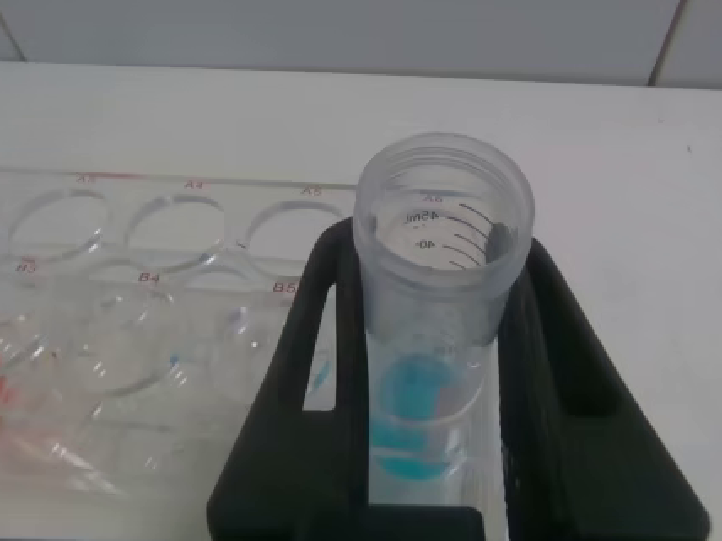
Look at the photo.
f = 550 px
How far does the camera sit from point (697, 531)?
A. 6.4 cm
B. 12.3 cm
A
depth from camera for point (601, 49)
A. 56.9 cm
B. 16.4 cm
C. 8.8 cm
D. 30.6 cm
D
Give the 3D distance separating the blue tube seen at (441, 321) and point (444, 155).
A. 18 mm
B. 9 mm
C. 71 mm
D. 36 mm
D
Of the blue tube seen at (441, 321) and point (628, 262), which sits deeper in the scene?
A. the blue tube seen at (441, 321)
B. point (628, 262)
B
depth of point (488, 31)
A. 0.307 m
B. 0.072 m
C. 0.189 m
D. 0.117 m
A
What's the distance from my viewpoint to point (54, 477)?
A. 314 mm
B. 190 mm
B
